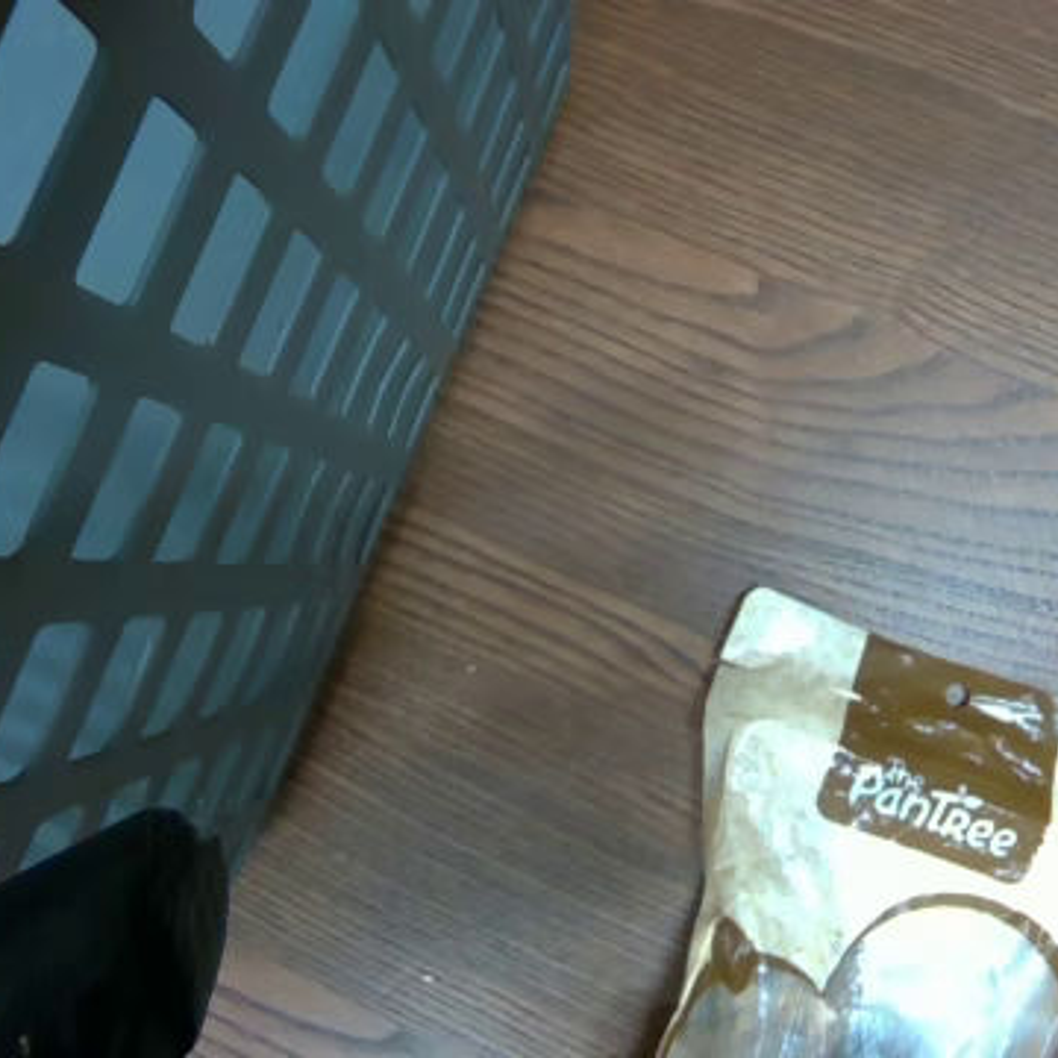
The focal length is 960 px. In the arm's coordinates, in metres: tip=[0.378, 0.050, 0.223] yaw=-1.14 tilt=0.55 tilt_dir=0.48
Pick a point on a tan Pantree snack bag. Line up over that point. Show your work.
Tan Pantree snack bag: at (947, 818)
Spot straight below the gripper: (688, 697)
Error right in the image ≈ 0.082 m
Error up in the image ≈ -0.035 m
Image right, in the arm's axes = (cos(yaw), sin(yaw)) = (cos(-1.14), sin(-1.14)) = (0.418, -0.909)
Image up, in the arm's axes = (-sin(yaw), cos(yaw)) = (0.909, 0.418)
Move = error right × image right + error up × image up = 0.082 × (0.418, -0.909) + (-0.035) × (0.909, 0.418) = (0.002, -0.089) m
Goal = tip + move = (0.378, 0.050) + (0.002, -0.089) = (0.380, -0.039) m
Distance to move = √(0.002² + (-0.089)²) = 0.089 m
Already lined up (within 0.02 m)? 0.089 ≥ 0.02, so no
